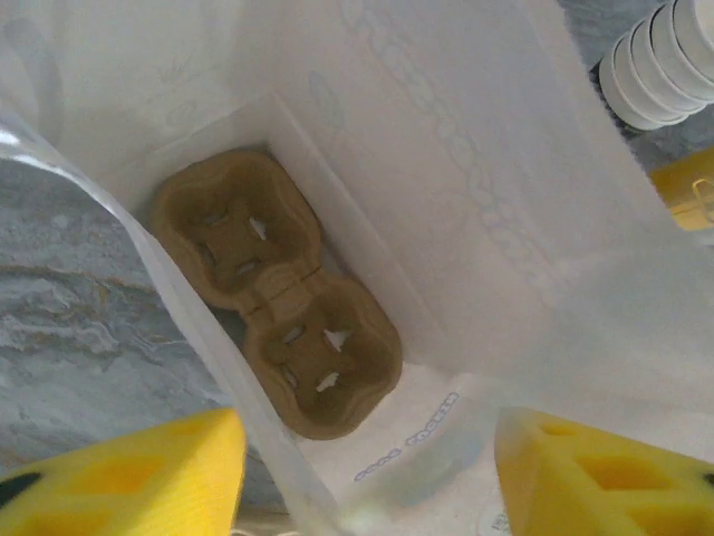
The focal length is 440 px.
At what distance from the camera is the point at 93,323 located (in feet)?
1.045

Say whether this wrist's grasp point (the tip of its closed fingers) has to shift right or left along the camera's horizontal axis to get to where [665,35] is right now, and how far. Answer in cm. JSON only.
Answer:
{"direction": "right", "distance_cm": 21.6}

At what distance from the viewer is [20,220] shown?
0.318m

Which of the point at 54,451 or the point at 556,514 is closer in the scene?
the point at 556,514

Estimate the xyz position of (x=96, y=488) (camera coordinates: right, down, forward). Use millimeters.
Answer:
(-41, 34, 67)

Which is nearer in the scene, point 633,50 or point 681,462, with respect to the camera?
point 681,462

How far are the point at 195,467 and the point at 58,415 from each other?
30.6 cm

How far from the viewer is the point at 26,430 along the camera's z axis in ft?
0.970

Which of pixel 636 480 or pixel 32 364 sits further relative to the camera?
pixel 32 364

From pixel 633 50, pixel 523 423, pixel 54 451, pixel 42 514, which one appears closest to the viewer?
pixel 42 514

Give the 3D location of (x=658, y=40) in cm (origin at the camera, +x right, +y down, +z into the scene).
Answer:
(21.7, -16.7, 31.7)

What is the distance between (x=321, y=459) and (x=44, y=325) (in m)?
0.221

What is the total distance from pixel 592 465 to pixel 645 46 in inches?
14.66

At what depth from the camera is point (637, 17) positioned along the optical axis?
1.776 ft

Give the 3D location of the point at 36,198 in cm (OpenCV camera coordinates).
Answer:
(-24.4, -5.3, 32.3)

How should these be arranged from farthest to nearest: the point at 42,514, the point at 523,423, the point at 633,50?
the point at 633,50, the point at 523,423, the point at 42,514

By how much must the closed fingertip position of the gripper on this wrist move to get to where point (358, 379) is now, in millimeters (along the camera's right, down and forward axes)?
(-4, 50, 243)

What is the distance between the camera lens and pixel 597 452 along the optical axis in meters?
0.069

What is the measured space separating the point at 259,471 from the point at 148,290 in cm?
16.1

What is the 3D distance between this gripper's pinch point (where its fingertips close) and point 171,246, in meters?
0.239

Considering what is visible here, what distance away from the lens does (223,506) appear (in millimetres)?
82

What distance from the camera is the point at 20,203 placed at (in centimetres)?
32.0

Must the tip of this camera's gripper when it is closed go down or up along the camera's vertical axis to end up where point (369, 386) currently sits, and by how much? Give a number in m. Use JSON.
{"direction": "down", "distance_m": 0.051}

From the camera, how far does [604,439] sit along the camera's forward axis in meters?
0.073

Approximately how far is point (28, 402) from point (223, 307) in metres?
0.151

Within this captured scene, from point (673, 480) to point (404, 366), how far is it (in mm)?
276

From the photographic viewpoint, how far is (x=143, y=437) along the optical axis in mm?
76
